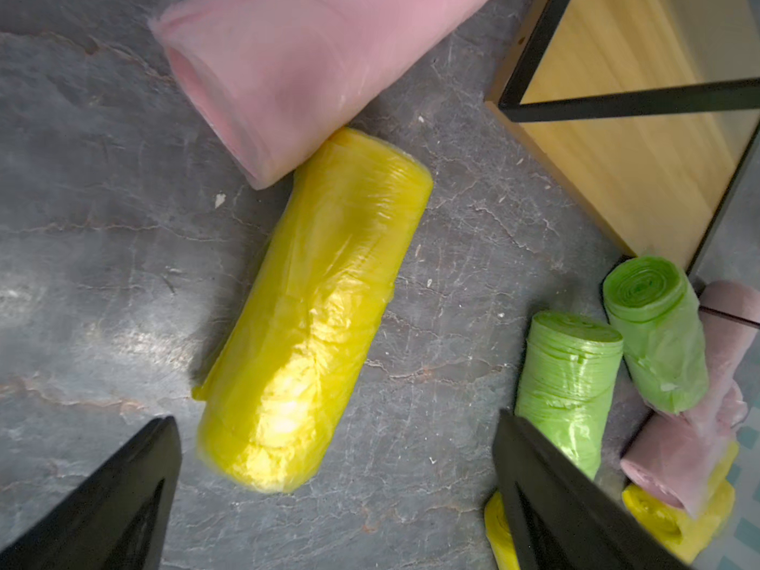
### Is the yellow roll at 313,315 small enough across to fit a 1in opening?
No.

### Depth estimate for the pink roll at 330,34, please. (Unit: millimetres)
It's 111mm away.

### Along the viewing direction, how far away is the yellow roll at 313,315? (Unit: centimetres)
Around 13.3cm.

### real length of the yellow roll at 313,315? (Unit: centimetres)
Roughly 12.9cm at its longest.

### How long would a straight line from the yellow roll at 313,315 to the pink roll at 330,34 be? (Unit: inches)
3.5in or so.

